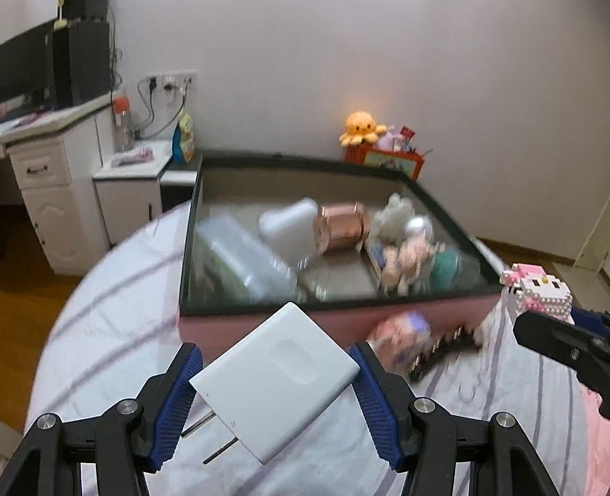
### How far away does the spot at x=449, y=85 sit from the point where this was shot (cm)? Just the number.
121.6

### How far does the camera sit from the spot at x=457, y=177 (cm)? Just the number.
155.0

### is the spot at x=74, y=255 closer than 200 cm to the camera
yes

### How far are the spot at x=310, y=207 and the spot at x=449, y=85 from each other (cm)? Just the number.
145.2

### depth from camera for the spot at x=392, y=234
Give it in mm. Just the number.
325

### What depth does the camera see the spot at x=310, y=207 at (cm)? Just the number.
26.1

